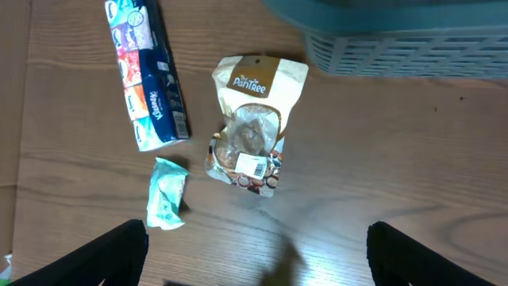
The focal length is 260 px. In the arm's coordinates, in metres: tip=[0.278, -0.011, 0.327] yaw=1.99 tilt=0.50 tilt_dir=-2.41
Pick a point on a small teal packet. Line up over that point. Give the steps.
Small teal packet: at (170, 174)
Going straight down, the gripper lands at: (288, 168)
Offset right in the picture ≈ -0.192 m
Offset up in the picture ≈ -0.011 m
Picture right, in the arm's axes = (cos(yaw), sin(yaw)) = (cos(1.99), sin(1.99)) = (-0.407, 0.913)
Picture up, in the arm's axes = (-sin(yaw), cos(yaw)) = (-0.913, -0.407)
Move = offset right · picture right + offset up · picture up = -0.192 · (-0.407, 0.913) + (-0.011) · (-0.913, -0.407) = (0.088, -0.171) m
Target = tip + move = (0.278, -0.011) + (0.088, -0.171) = (0.366, -0.182) m
Length of the move = √(0.088² + (-0.171)²) = 0.192 m
Lined up before the move (within 0.02 m)? 0.192 ≥ 0.02, so no
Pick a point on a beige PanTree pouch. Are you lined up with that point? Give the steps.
Beige PanTree pouch: at (259, 80)
Going straight down, the gripper lands at: (288, 168)
Offset right in the picture ≈ -0.043 m
Offset up in the picture ≈ 0.135 m
Picture right, in the arm's axes = (cos(yaw), sin(yaw)) = (cos(1.99), sin(1.99)) = (-0.407, 0.913)
Picture up, in the arm's axes = (-sin(yaw), cos(yaw)) = (-0.913, -0.407)
Move = offset right · picture right + offset up · picture up = -0.043 · (-0.407, 0.913) + 0.135 · (-0.913, -0.407) = (-0.106, -0.094) m
Target = tip + move = (0.278, -0.011) + (-0.106, -0.094) = (0.172, -0.105) m
Length of the move = √((-0.106)² + (-0.094)²) = 0.142 m
Lined up (within 0.02 m)? 0.142 ≥ 0.02, so no
